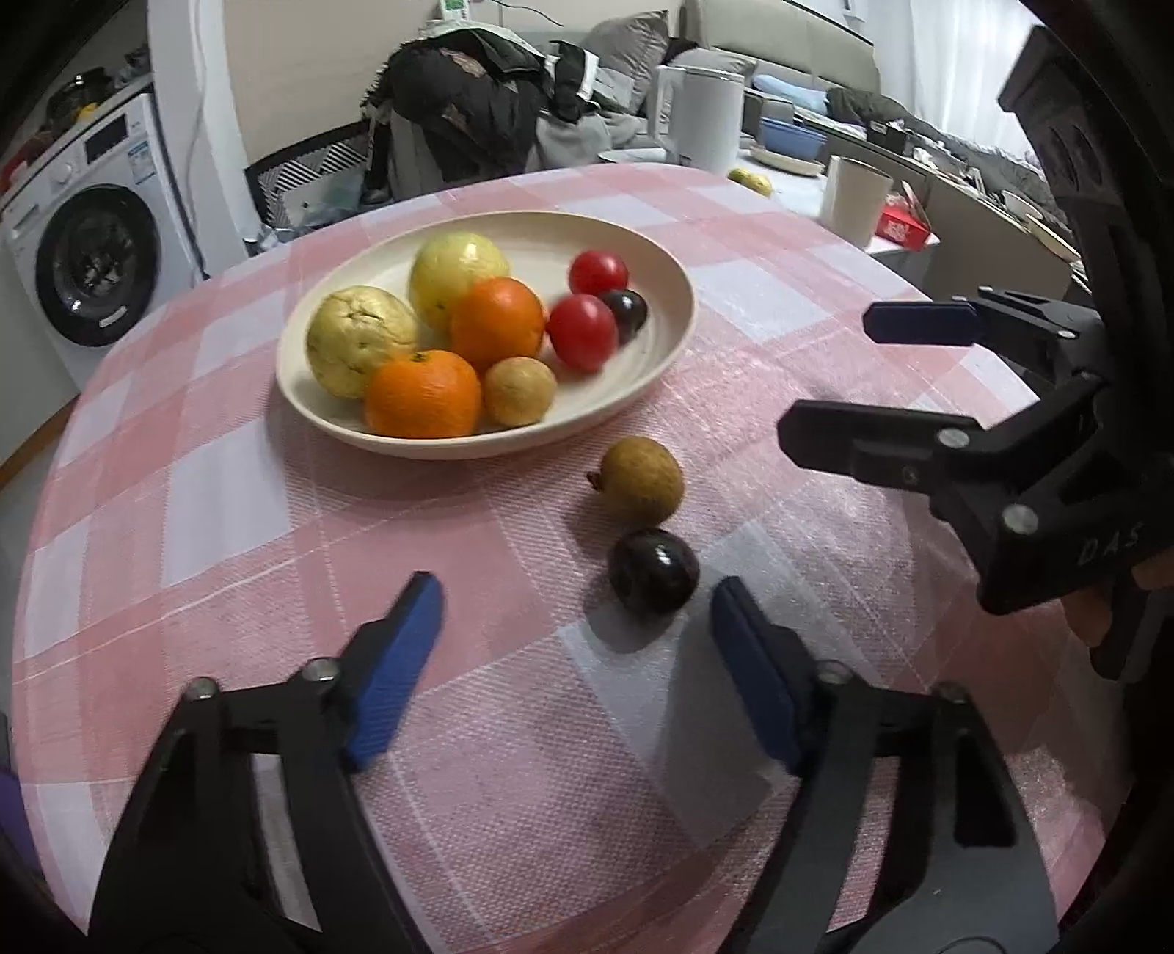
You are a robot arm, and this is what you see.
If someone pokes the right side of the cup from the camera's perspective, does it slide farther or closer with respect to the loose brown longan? closer
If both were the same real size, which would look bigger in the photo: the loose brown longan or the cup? the loose brown longan
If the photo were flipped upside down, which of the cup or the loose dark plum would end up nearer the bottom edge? the cup
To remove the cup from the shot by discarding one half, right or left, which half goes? right
